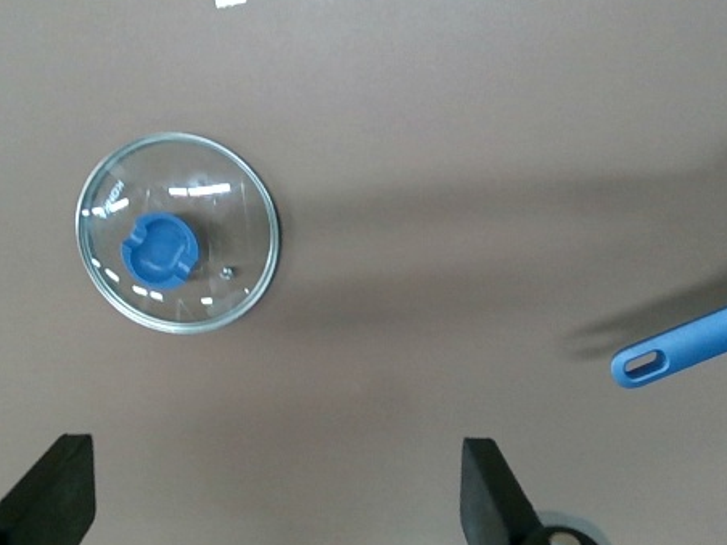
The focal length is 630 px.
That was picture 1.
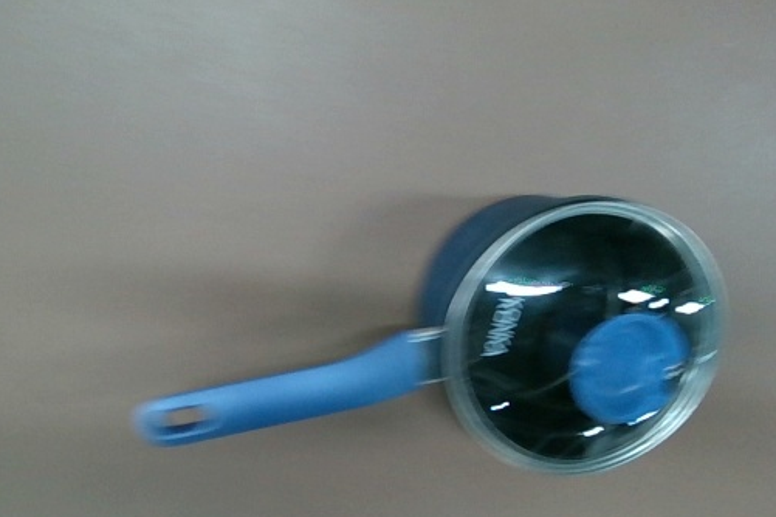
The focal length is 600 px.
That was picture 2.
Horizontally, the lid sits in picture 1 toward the left.
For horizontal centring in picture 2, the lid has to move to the left.
